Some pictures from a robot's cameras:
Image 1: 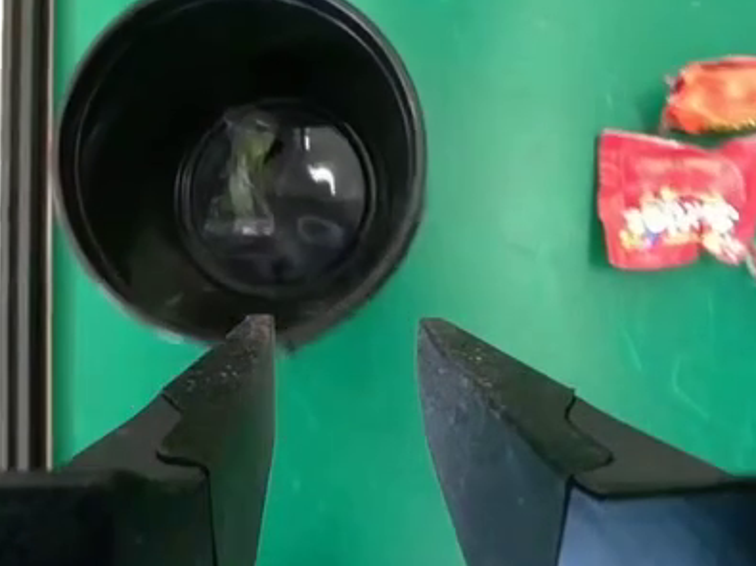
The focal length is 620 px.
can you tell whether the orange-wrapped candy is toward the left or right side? right
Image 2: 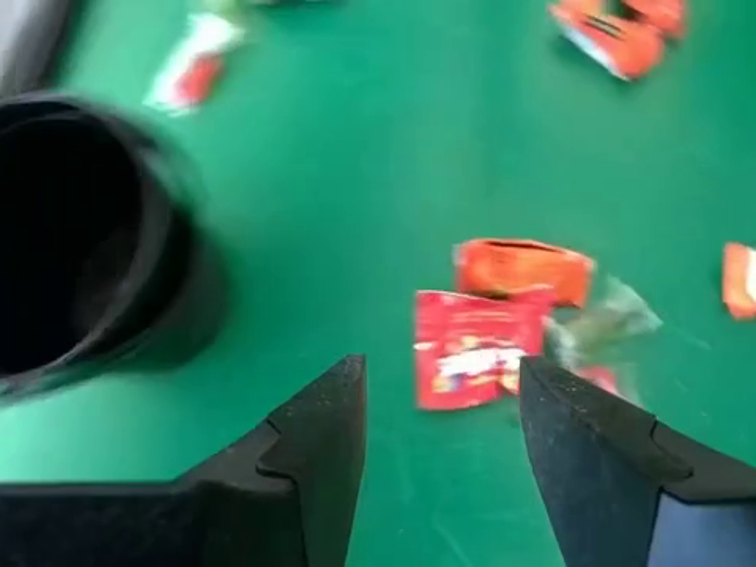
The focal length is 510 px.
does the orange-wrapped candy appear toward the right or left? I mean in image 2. right
